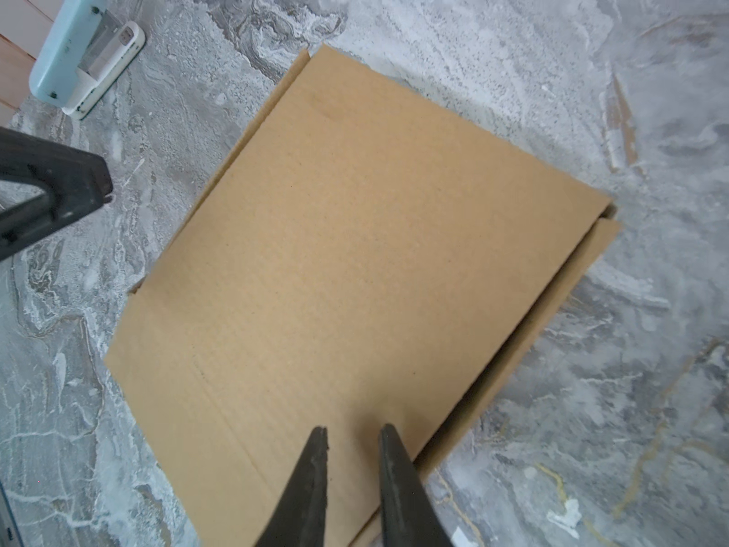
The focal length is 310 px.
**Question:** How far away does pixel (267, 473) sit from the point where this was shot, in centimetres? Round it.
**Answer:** Its depth is about 11 centimetres.

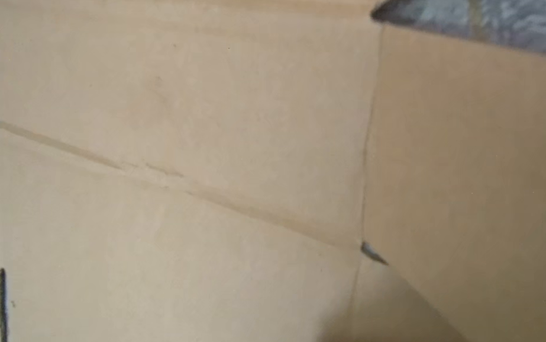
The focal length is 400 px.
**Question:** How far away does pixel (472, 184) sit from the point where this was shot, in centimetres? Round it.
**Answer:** Its depth is about 8 centimetres.

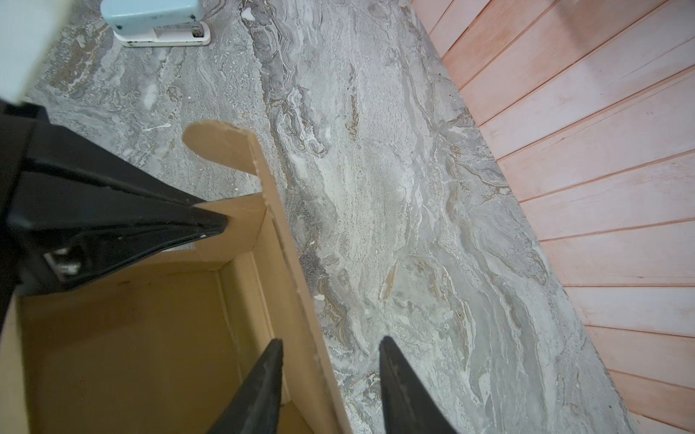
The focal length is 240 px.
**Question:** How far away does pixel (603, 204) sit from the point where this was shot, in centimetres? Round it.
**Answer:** Its depth is about 35 centimetres.

